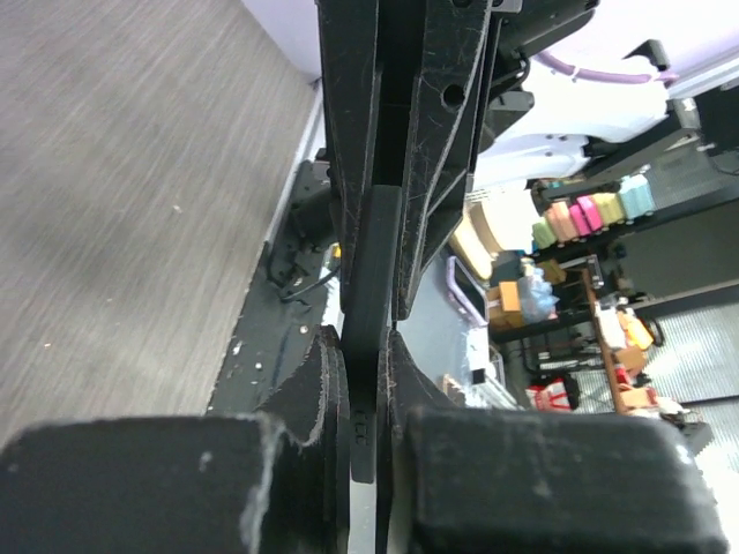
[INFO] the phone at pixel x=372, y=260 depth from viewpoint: 5 in
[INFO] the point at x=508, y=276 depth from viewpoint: 138 in
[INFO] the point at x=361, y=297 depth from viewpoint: 5 in
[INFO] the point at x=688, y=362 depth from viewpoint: 145 in
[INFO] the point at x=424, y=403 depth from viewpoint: 3 in
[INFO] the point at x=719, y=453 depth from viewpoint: 132 in
